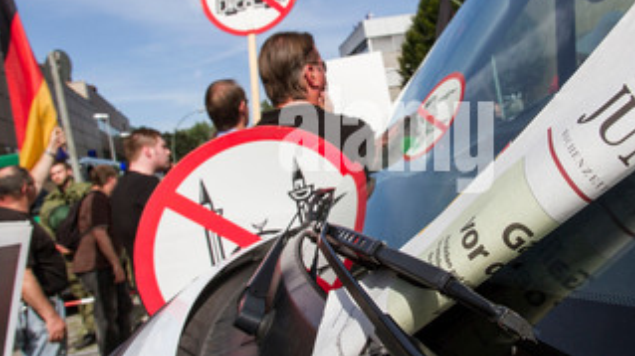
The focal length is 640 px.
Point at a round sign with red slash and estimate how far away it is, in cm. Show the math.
Location: (237, 203)
Opposite edges: (134, 255), (341, 152)
Size in the image = √((341 - 134)² + (255 - 152)²) = 231 px
True size ≈ 63.7 cm
Depth = focal length · true size / size in the image = 640 · 63.7 / 231 = 176.5 cm
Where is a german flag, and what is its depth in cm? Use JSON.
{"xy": [20, 70], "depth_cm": 310.4}
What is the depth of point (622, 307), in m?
0.809
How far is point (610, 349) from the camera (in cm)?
78.8
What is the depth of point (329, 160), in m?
1.735
